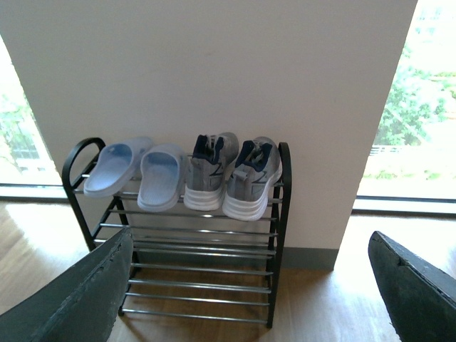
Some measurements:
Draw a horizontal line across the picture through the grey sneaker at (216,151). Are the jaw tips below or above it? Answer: below
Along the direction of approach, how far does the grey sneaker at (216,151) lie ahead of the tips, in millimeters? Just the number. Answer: 388
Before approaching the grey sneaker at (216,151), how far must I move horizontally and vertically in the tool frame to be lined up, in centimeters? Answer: left 3.1 and down 15.1
